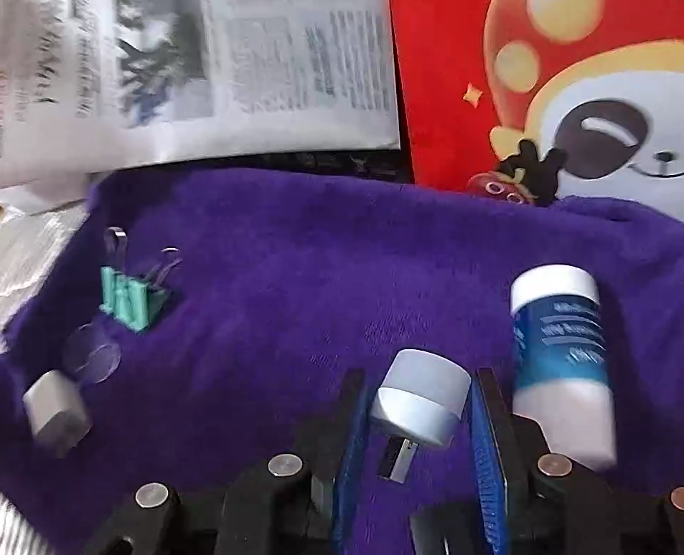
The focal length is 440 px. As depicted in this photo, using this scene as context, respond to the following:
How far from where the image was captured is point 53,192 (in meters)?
0.307

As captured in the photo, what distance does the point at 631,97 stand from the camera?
0.412ft

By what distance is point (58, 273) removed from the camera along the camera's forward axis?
0.229 meters

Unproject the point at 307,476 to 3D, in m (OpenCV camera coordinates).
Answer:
(-0.007, 0.036, 0.075)

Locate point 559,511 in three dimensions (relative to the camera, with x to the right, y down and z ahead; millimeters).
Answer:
(35, 40, 60)

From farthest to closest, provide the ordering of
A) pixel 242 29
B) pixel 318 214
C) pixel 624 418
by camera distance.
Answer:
pixel 318 214, pixel 242 29, pixel 624 418

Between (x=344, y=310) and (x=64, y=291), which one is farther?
(x=64, y=291)

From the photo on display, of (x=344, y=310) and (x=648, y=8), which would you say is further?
(x=344, y=310)

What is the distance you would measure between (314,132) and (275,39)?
0.050 m

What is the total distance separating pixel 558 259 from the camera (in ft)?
0.565

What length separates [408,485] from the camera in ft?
0.504

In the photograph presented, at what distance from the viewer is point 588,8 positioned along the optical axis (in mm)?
111

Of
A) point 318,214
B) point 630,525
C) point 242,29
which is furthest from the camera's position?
point 318,214

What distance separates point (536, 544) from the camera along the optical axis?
5.7cm

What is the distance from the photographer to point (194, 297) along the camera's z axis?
23.0 centimetres

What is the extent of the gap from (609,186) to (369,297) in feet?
0.389

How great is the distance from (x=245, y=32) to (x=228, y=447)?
18.5cm

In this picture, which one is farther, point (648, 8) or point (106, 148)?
point (106, 148)

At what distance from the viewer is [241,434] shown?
0.593 ft

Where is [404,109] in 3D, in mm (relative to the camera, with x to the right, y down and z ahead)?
(26, -76, 188)

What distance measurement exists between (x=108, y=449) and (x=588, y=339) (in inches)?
8.73

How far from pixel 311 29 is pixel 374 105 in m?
0.046

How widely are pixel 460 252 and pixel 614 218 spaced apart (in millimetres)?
71
